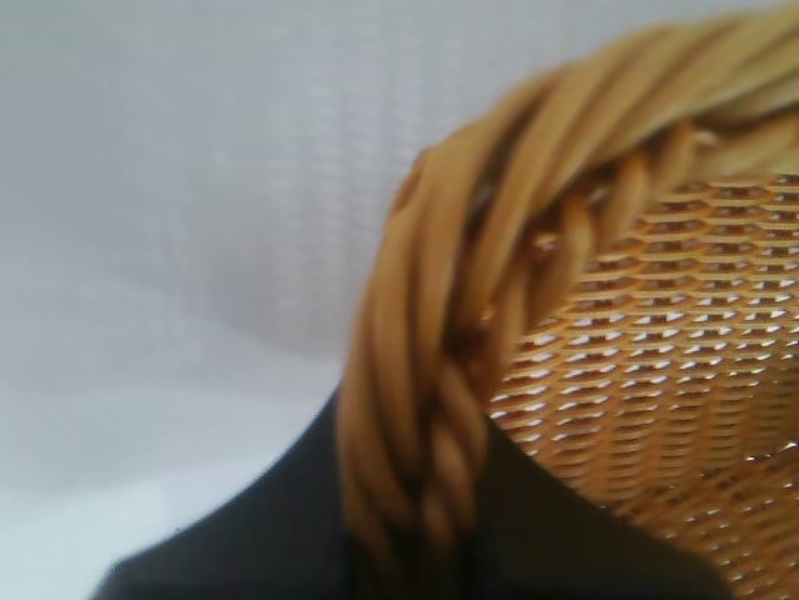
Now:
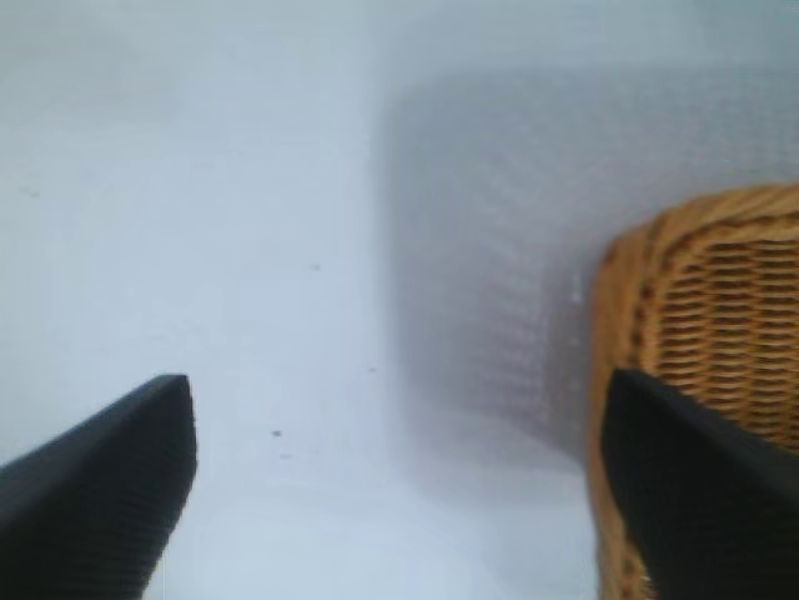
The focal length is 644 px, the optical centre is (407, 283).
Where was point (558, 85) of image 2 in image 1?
out of view
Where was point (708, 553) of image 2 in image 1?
on the gripper
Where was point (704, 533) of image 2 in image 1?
on the gripper
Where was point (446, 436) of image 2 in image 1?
[60, 351]
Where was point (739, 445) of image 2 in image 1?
on the gripper
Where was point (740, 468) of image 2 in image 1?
on the gripper
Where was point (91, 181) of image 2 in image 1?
out of view
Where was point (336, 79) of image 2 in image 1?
out of view
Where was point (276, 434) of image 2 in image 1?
out of view
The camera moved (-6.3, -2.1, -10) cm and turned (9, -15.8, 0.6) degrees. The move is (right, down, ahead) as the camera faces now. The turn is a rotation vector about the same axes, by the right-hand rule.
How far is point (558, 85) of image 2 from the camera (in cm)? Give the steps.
In image 1: out of view, so can't triangulate
Estimated depth ≈ 25.9 cm
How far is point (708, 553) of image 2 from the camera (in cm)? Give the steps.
In image 1: it moves with the camera, so can't triangulate
Estimated depth ≈ 8.9 cm
